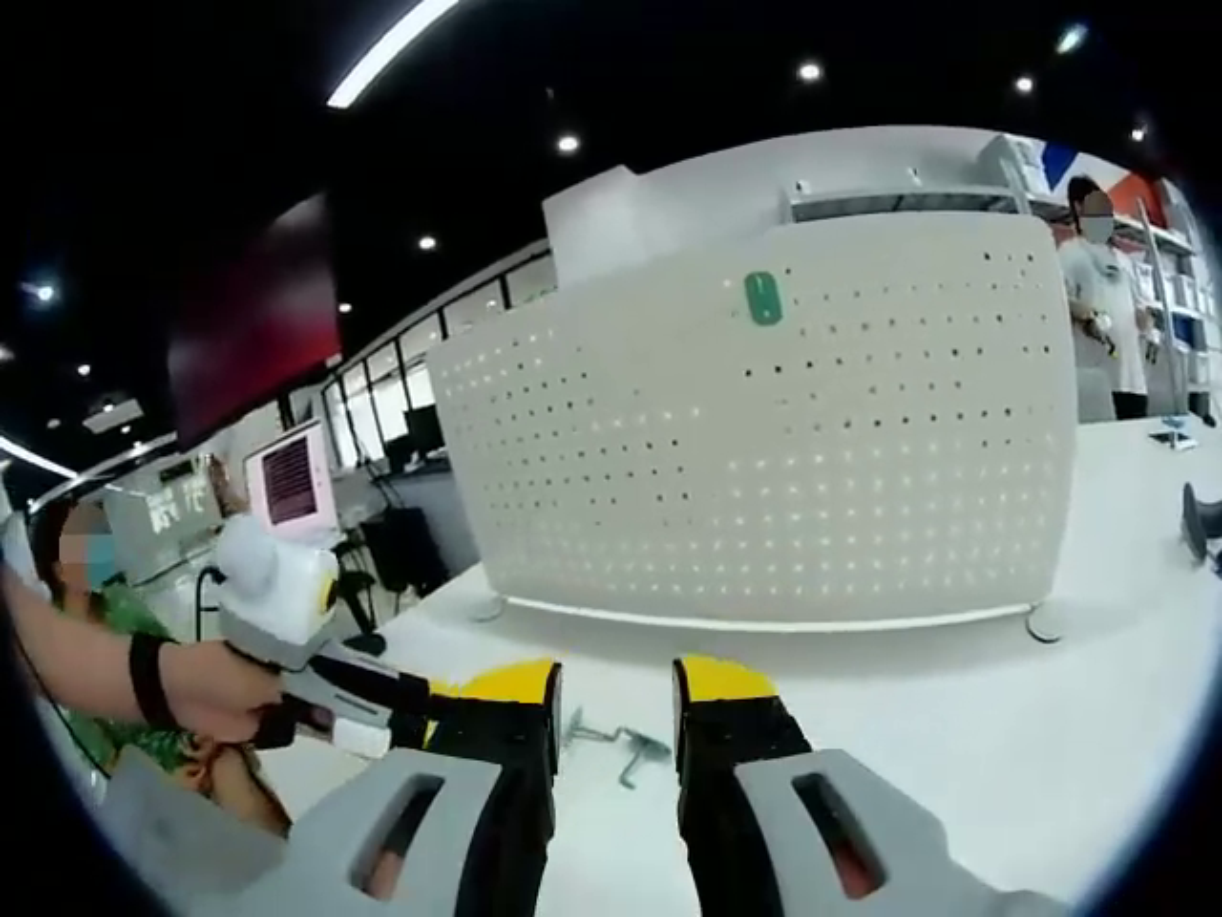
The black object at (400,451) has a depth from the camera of two hundred sixty-three centimetres.
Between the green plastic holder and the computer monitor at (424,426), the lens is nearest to the green plastic holder.
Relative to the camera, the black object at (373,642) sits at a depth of forty-five centimetres.
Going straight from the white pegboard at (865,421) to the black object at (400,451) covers two hundred ninety-five centimetres.
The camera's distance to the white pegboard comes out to twenty-eight centimetres.
